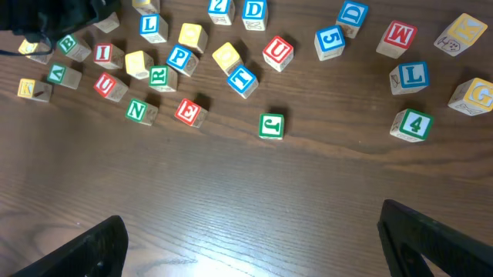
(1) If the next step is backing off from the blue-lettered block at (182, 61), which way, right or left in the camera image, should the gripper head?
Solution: right
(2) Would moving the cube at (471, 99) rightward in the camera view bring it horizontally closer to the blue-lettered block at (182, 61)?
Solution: no
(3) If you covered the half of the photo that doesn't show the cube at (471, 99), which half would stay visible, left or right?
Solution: right
